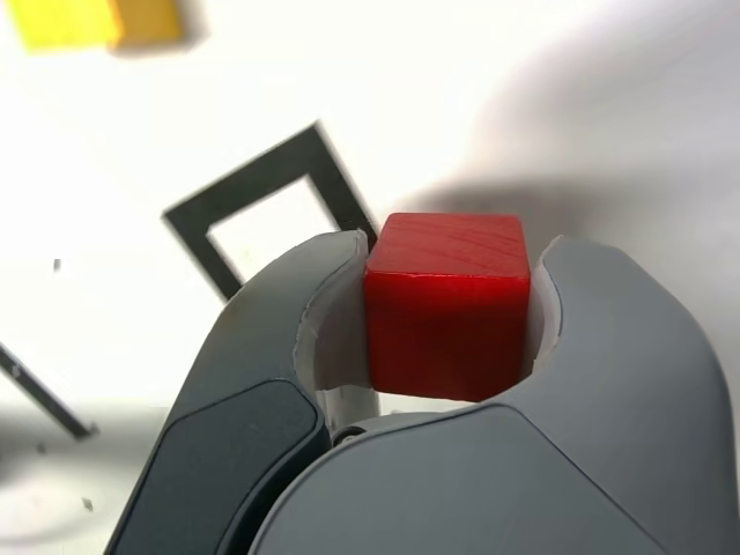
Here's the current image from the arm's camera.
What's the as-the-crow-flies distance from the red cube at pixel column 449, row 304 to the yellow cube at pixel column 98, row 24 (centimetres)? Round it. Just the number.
15
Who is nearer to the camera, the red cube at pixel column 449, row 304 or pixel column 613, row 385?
pixel column 613, row 385
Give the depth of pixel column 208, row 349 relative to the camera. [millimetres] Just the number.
84
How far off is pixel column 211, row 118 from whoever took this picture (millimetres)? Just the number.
200
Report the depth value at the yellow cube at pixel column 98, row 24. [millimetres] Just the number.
149
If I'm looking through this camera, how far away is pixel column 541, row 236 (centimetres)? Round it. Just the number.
20
